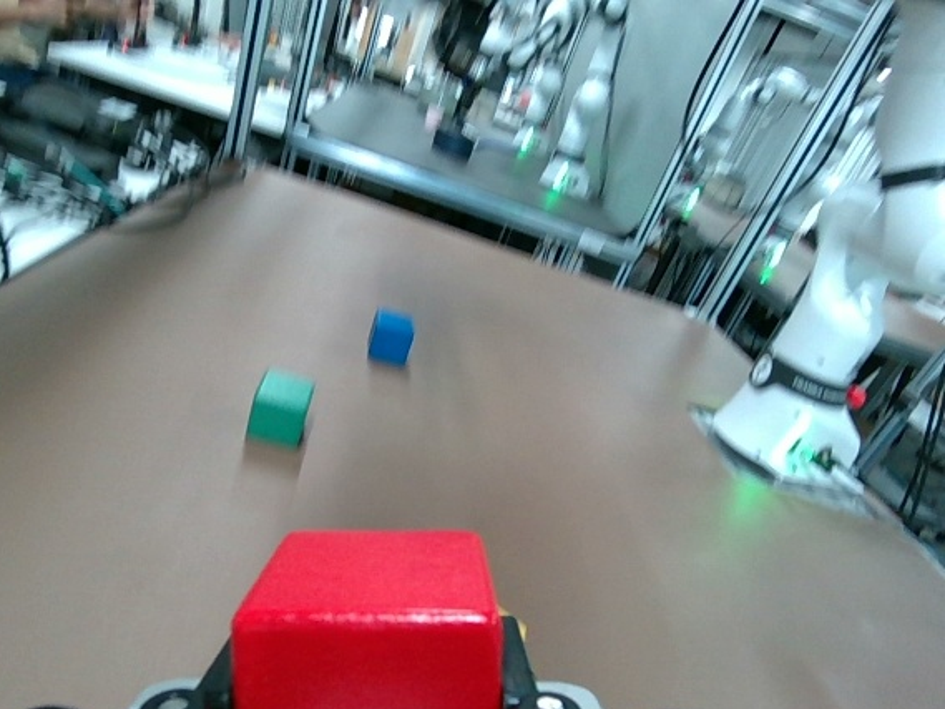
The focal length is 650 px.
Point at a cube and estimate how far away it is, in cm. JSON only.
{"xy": [392, 327], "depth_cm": 81.8}
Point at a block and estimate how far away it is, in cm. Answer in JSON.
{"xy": [367, 631], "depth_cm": 11.2}
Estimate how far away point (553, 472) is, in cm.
73.7
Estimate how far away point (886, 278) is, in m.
0.80
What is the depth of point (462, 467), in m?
0.69
